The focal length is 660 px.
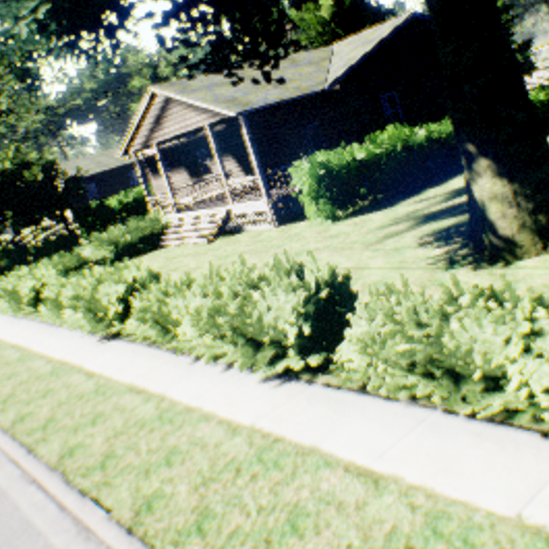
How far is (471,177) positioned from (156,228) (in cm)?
2002

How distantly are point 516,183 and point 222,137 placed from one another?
2461 cm

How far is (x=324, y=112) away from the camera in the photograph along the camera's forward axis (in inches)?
1085

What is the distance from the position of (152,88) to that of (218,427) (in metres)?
20.7

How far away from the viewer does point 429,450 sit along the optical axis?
7.01m

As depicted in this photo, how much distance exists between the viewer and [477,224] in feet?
42.1

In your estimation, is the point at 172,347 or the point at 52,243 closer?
the point at 172,347

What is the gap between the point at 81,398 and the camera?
12.3 meters

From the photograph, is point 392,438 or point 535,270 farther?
point 535,270

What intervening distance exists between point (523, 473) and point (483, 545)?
0.94 m

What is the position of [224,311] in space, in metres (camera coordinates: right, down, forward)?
(-0.76, 0.50, 10.93)

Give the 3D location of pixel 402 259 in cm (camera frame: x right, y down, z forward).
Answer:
(288, -42, 1472)

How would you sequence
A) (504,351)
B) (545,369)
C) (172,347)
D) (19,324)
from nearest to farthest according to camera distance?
1. (545,369)
2. (504,351)
3. (172,347)
4. (19,324)

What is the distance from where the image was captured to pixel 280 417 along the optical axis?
8.91 metres

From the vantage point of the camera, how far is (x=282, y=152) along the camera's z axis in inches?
1219

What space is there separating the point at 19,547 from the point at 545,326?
6.28 metres

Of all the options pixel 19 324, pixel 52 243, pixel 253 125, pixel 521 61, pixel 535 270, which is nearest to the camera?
pixel 535 270

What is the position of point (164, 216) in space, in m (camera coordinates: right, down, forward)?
(-4.97, -2.88, 30.74)

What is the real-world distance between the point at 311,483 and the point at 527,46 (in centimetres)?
6686

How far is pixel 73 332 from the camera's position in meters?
17.9

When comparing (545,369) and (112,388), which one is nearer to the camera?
(545,369)

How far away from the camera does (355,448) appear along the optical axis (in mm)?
7546

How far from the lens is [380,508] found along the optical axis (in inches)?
252
